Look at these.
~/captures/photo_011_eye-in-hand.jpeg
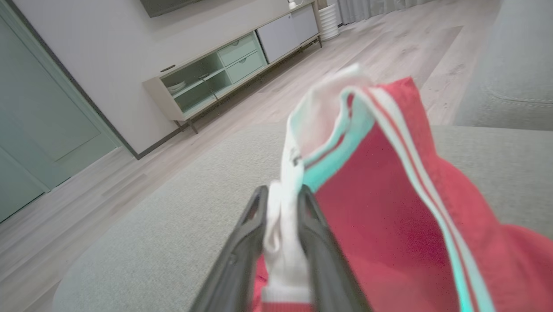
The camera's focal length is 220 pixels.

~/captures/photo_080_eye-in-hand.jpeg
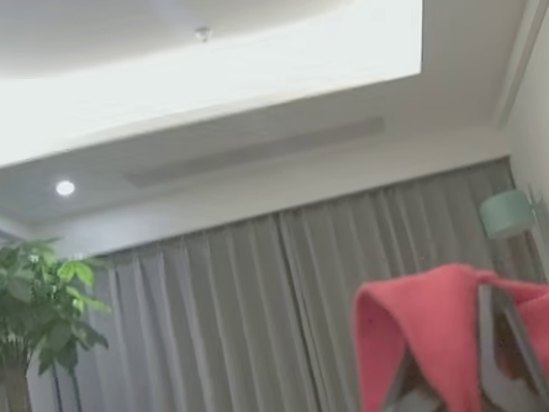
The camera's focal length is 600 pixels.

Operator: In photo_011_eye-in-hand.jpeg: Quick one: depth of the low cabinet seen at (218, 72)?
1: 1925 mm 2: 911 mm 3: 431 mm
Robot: 1
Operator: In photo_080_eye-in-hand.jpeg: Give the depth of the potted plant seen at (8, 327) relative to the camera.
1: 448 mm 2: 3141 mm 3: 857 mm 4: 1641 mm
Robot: 2
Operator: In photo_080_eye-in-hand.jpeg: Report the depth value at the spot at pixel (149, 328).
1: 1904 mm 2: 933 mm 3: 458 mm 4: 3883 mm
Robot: 4
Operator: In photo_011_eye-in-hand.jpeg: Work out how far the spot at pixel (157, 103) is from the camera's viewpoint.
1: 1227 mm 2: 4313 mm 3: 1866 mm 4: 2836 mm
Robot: 3
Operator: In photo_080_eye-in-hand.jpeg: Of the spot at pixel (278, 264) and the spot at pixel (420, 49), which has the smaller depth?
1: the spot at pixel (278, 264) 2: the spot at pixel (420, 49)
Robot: 2
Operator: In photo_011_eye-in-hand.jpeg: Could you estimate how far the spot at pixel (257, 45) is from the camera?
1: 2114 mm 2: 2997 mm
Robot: 1
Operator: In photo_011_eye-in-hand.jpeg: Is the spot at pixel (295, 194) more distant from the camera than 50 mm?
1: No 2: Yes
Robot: 2
